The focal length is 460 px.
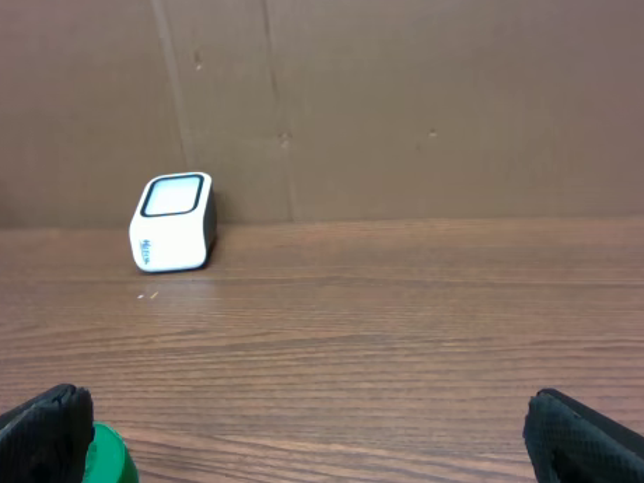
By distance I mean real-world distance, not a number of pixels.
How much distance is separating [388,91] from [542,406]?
51.5 centimetres

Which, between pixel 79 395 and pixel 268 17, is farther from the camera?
pixel 268 17

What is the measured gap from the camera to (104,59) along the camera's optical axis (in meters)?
0.602

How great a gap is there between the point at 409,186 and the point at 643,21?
0.979ft

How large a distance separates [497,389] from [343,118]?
0.376m

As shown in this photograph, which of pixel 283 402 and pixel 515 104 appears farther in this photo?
pixel 515 104

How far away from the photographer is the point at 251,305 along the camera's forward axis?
466 mm

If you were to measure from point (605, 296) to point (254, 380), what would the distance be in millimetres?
330

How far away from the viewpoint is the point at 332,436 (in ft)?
1.020

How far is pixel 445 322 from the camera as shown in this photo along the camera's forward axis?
0.412 meters

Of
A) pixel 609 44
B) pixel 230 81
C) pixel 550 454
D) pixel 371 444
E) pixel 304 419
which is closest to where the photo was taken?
pixel 550 454

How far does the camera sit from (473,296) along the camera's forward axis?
1.459 feet

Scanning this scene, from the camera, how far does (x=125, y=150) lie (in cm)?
65.8

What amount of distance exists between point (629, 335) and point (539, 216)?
24.3 centimetres

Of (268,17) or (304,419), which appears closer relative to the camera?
(304,419)

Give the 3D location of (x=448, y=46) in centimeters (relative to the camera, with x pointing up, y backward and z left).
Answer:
(22.3, -52.2, -14.5)

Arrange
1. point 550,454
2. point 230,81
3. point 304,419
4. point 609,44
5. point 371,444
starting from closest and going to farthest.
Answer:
1. point 550,454
2. point 371,444
3. point 304,419
4. point 609,44
5. point 230,81

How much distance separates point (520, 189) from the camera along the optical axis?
578 millimetres

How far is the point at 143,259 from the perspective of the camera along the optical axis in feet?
1.753

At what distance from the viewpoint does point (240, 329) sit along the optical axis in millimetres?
429

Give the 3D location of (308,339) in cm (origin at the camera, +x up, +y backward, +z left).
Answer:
(-8.8, -40.7, 1.2)

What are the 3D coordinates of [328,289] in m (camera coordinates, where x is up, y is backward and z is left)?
(-0.050, -0.480, -0.006)

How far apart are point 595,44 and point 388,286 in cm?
34.7
